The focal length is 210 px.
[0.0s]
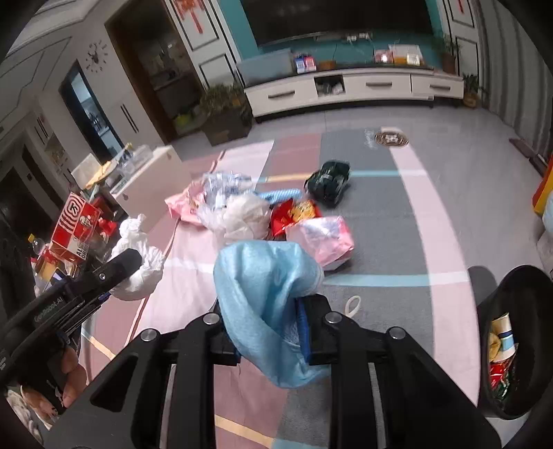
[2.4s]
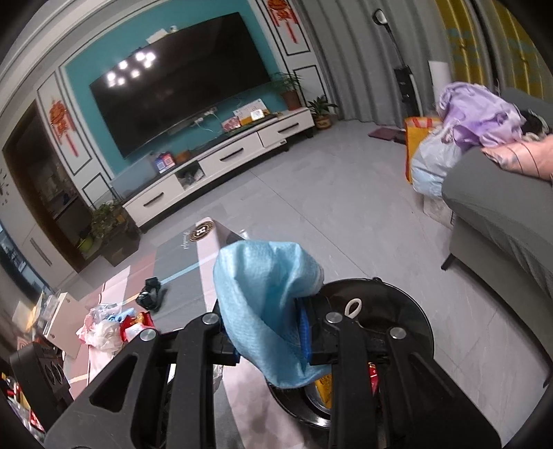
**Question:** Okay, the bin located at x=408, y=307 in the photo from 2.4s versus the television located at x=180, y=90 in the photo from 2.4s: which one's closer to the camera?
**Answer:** The bin.

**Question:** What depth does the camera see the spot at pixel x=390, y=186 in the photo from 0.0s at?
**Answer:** Approx. 31.5 centimetres.

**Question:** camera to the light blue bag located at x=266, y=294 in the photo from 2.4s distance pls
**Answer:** Approx. 8.3 centimetres.

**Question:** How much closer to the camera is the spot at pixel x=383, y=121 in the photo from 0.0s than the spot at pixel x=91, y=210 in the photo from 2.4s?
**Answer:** 42.4 centimetres.

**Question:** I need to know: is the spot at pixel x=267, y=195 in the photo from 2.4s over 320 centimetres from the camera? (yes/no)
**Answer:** No.

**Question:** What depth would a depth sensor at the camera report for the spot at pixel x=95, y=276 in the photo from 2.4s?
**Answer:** Approx. 161.1 centimetres.

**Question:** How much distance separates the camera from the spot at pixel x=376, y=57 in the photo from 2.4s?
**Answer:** Approx. 132.6 centimetres.

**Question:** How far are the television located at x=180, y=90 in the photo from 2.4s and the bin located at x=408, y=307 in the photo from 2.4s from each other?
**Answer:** Approx. 221.2 centimetres.

